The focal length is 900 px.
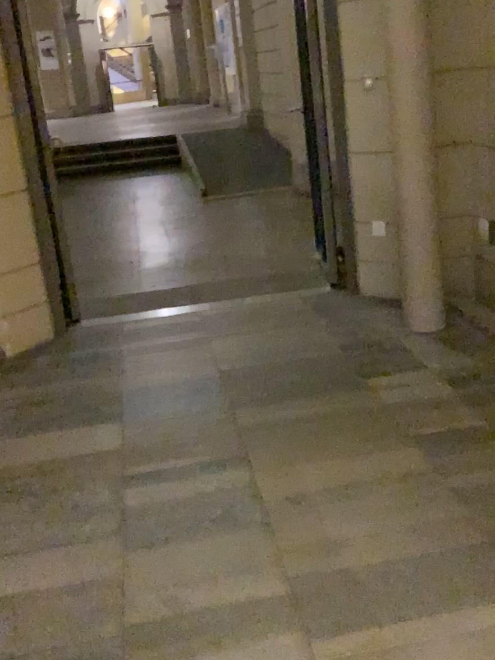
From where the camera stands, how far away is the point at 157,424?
12.1 ft

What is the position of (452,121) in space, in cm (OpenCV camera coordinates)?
(107, -109, 462)

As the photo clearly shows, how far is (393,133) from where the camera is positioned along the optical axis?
448 centimetres

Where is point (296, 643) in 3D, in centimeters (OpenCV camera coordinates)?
(12, 76, 223)

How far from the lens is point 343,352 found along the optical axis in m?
4.26

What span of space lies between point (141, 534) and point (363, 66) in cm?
294

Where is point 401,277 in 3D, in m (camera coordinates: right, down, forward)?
(0.83, -0.28, 4.79)

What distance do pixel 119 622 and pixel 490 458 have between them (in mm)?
1371

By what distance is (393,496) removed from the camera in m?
2.89

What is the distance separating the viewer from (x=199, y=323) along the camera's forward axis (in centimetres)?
490

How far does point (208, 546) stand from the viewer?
272 cm

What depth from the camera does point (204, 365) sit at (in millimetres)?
4276

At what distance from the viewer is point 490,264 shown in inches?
184

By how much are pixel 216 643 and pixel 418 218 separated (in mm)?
2569

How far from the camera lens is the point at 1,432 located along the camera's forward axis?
375 cm
